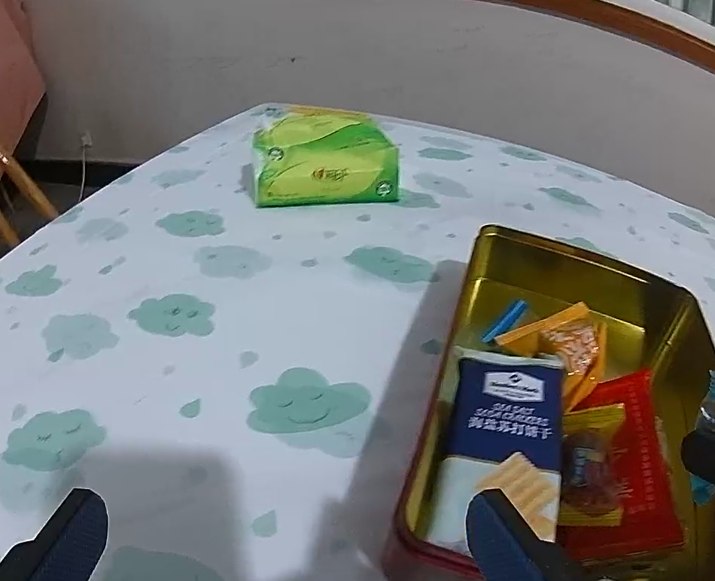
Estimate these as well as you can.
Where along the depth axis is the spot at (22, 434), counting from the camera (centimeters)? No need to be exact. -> 21 centimeters
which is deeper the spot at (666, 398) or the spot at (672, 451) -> the spot at (666, 398)
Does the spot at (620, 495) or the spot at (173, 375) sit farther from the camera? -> the spot at (173, 375)
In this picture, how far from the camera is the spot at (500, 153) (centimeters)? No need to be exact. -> 59 centimeters
